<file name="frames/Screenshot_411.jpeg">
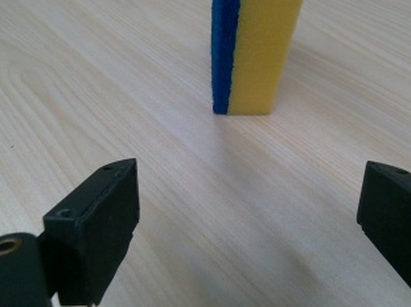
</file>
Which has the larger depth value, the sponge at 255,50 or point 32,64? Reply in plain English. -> Point 32,64 is further away.
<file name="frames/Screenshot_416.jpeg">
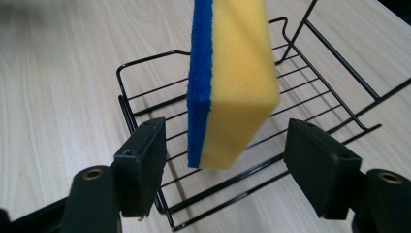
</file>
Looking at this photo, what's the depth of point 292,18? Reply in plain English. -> Depth: 0.313m.
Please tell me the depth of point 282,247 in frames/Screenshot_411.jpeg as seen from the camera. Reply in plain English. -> 0.128m from the camera.
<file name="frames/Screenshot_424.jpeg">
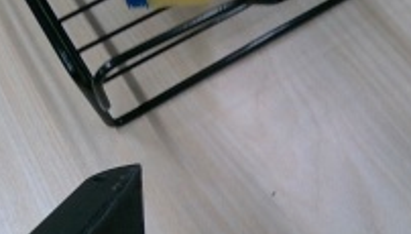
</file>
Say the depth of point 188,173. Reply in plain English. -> The camera is 0.189m from point 188,173.
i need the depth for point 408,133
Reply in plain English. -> That's 0.187m.
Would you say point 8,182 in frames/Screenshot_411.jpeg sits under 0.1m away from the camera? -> no
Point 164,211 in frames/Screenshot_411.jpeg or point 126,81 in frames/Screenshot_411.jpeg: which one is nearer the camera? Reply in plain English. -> It's point 164,211 in frames/Screenshot_411.jpeg.
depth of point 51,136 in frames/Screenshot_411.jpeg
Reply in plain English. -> About 0.163m.
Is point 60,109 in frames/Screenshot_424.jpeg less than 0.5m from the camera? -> yes
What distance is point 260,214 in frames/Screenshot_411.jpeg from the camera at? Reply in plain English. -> Roughly 0.137m.
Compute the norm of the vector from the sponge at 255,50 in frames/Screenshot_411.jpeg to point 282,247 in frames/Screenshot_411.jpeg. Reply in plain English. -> Somewhere around 0.090m.
